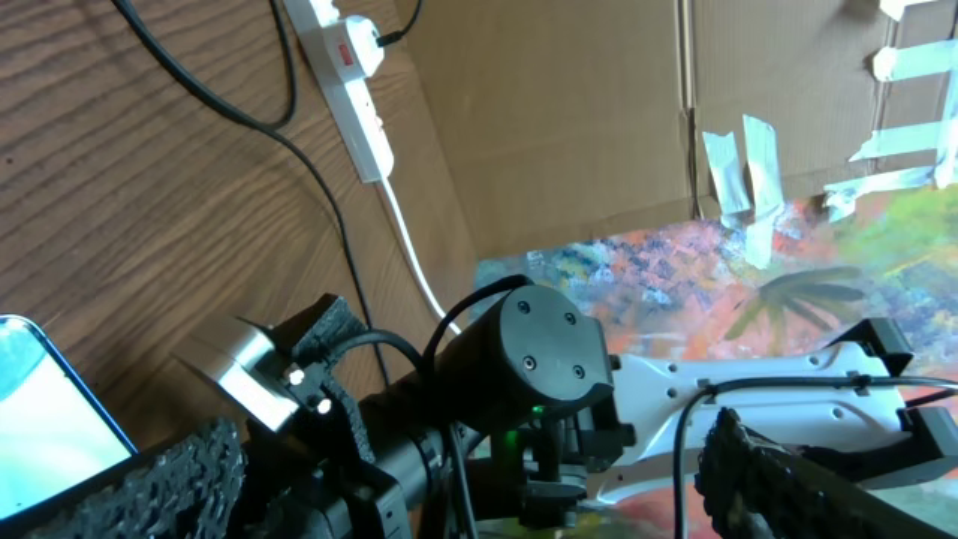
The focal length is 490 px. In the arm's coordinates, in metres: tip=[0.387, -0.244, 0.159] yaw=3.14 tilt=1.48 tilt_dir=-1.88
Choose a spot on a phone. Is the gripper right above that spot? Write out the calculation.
Phone: at (65, 442)
Going straight down, the gripper lands: left of the picture
Gap right in the picture ≈ 0.007 m
Gap up in the picture ≈ 0.021 m
Picture right, in the arm's axes = (cos(yaw), sin(yaw)) = (cos(3.14), sin(3.14)) = (-1.000, 0.002)
Picture up, in the arm's axes = (-sin(yaw), cos(yaw)) = (-0.002, -1.000)
Move = gap right × picture right + gap up × picture up = 0.007 × (-1.000, 0.002) + 0.021 × (-0.002, -1.000) = (-0.007, -0.021) m
Goal = tip + move = (0.387, -0.244) + (-0.007, -0.021) = (0.380, -0.265) m
Length of the move = √((-0.007)² + (-0.021)²) = 0.022 m
Lined up (within 0.02 m)? 0.022 ≥ 0.02, so no
